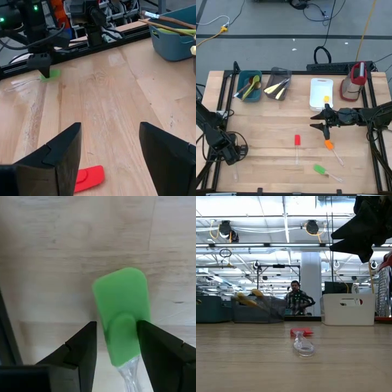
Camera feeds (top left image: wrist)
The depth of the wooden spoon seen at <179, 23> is 471 mm.
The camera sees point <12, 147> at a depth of 348 mm.
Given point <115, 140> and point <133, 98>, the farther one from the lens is point <133, 98>.
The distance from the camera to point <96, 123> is 347 mm.
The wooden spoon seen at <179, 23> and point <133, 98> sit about 261 mm from each other.
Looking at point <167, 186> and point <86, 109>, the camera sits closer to point <167, 186>.
